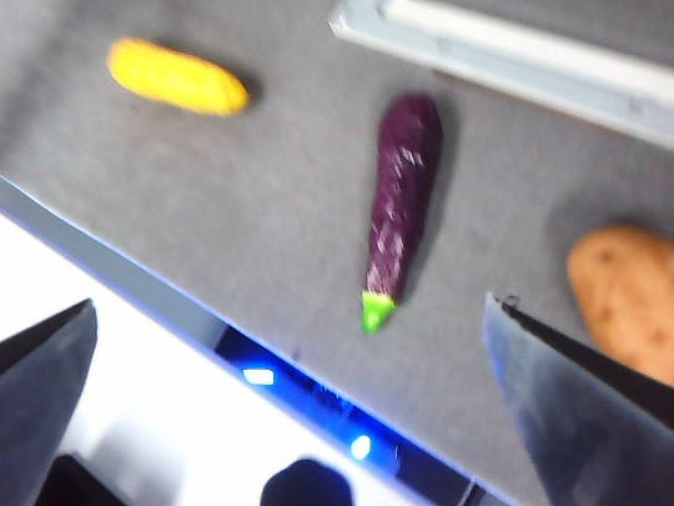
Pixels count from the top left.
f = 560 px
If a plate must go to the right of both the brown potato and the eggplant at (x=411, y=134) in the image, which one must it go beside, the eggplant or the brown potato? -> The brown potato.
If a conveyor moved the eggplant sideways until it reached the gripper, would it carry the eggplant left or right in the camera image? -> Left.
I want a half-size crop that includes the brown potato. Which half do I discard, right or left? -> Left.
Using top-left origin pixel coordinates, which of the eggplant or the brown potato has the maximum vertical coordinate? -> The brown potato.
